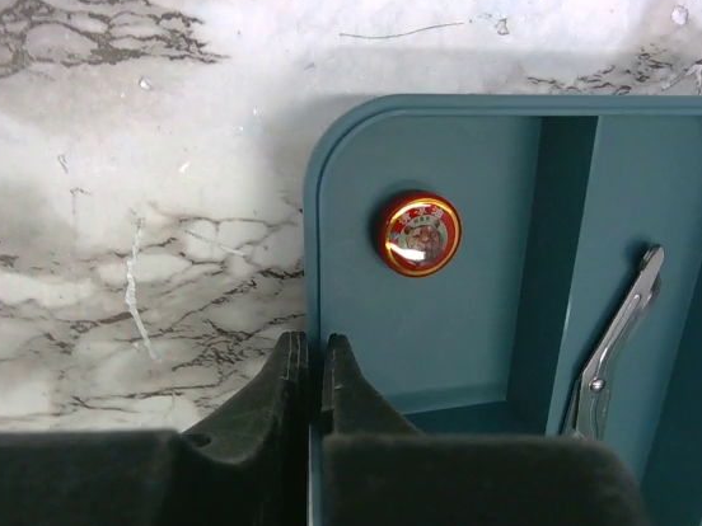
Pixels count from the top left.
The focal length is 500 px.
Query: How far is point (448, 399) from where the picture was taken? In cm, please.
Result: 18.7cm
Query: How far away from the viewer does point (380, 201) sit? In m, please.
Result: 0.155m
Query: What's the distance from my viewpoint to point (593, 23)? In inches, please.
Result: 5.9in
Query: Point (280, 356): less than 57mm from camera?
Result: no
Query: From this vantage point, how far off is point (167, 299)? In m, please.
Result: 0.145m
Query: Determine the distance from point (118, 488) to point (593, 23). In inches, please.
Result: 6.7in
